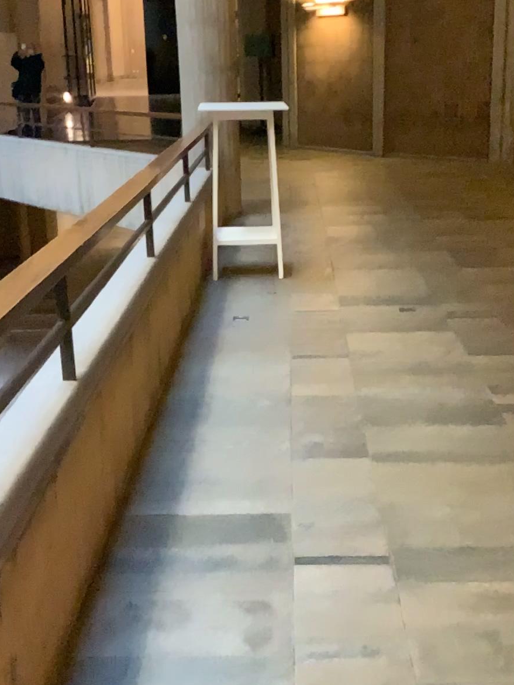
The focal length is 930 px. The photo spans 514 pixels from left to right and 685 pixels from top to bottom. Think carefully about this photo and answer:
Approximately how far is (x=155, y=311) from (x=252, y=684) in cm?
218

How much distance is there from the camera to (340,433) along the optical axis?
12.6 feet

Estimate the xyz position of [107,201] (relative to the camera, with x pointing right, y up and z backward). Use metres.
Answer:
(-0.55, 0.52, -3.41)

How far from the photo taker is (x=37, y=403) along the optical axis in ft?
8.66

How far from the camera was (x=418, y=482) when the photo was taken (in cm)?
341

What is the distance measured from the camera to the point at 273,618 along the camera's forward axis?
8.75 feet

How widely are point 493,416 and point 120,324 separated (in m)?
1.62

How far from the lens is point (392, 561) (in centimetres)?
292

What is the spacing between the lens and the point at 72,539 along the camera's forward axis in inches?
107

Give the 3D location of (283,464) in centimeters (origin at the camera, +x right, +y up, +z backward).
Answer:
(10, -46, -360)

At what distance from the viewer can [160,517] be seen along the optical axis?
10.7 ft

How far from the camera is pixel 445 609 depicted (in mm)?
2674

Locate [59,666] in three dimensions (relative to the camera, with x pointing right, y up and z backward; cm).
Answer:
(-50, -82, -246)

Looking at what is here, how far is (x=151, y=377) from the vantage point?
4.09 m
